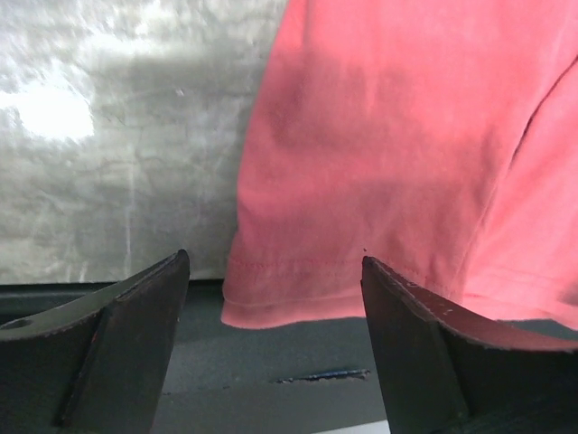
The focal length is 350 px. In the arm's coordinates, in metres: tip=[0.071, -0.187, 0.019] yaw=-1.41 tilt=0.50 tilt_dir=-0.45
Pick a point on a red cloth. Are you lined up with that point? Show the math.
Red cloth: at (412, 140)
Going straight down, the gripper lands at: (268, 250)
Error right in the image ≈ 0.066 m
Error up in the image ≈ 0.044 m
Image right, in the arm's axes = (cos(yaw), sin(yaw)) = (cos(-1.41), sin(-1.41)) = (0.160, -0.987)
Image up, in the arm's axes = (-sin(yaw), cos(yaw)) = (0.987, 0.160)
Move = error right × image right + error up × image up = 0.066 × (0.160, -0.987) + 0.044 × (0.987, 0.160) = (0.054, -0.058) m
Target = tip + move = (0.071, -0.187) + (0.054, -0.058) = (0.125, -0.245) m
Length of the move = √(0.054² + (-0.058)²) = 0.079 m
Lined up (within 0.02 m)? 0.079 ≥ 0.02, so no
